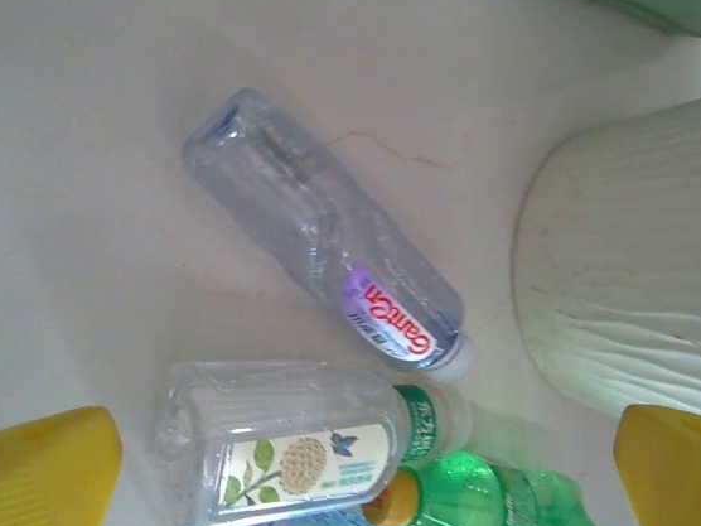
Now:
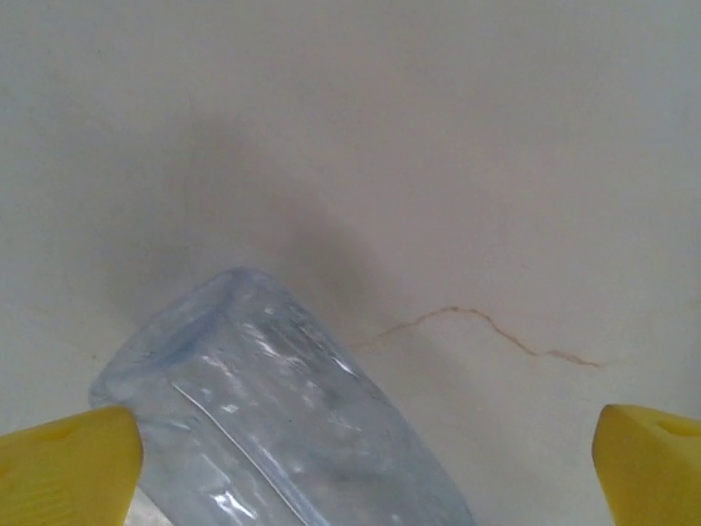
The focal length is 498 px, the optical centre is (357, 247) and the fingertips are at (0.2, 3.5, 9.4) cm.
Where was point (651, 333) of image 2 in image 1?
[473, 146]
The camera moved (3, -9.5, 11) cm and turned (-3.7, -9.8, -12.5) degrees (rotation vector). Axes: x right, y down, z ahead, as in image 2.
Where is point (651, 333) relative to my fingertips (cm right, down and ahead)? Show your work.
Match in image 1: (473, 146)
Lens distortion: small
Without the rotation = (473, 146) rotated by (3.7, 9.8, 12.5) degrees = (594, 144)
Shift in y = 144 - 333 = -189 px
Pixels from centre = 144 - 247 = -103 px
Depth = (focal length * move down - pixels from centre * move ahead) / shift = (498 * (-9.5) - (-103) * 11) / (-189) = (-4731 - (-1133)) / (-189) = -3598 / (-189) = 19.0 cm
Right of the camera ~ 11.4 cm
Down from the camera ~ 3.3 cm
From the fingertips = (right, down, depth) - fingertips = (11.4, 3.3, 19.0) - (0.2, 3.5, 9.4) = (11.2, -0.2, 9.6) cm
Would the fingertips close on that exact spot? no
